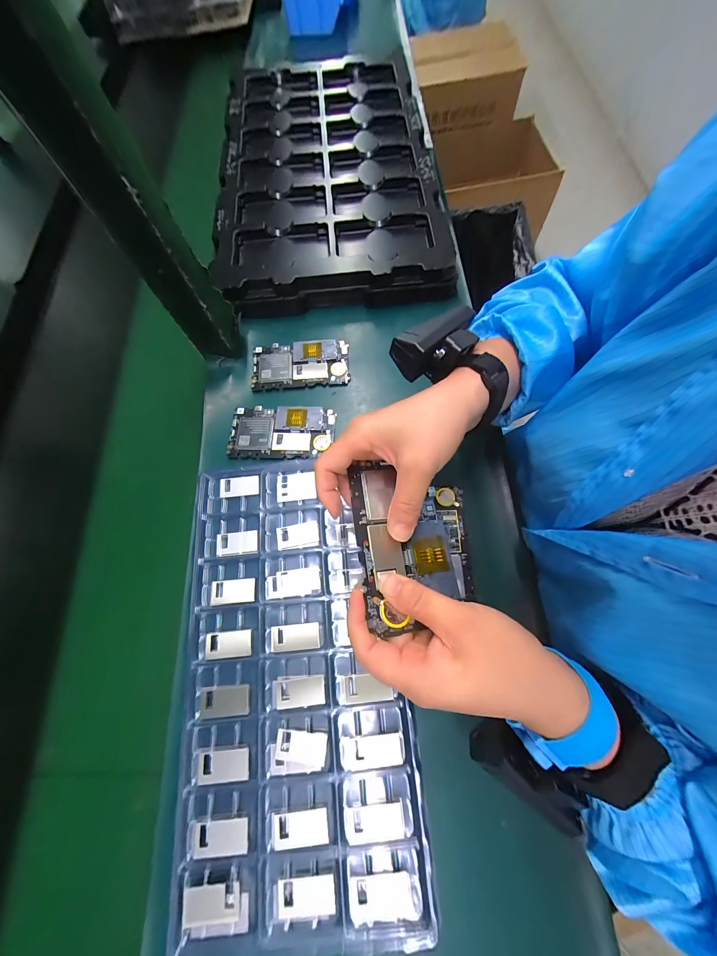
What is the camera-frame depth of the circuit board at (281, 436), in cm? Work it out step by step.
Edge pixels: (230, 432), (334, 432)
Physical span across the line of sight ≈ 12.4 cm
Span in the image = 334 − 230 = 104 px
Focal length ≈ 310 px
Distance from the camera = focal length × physical span ÷ span in the image = 310 × 12.4 ÷ 104 = 37.0 cm
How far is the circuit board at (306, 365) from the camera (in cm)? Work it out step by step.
Edge pixels: (252, 368), (349, 361)
Physical span across the line of sight ≈ 12.4 cm
Span in the image = √((349 − 252)² + (368 − 361)²) = 97 px
Distance from the camera = focal length × physical span ÷ span in the image = 310 × 12.4 ÷ 97 = 39.6 cm
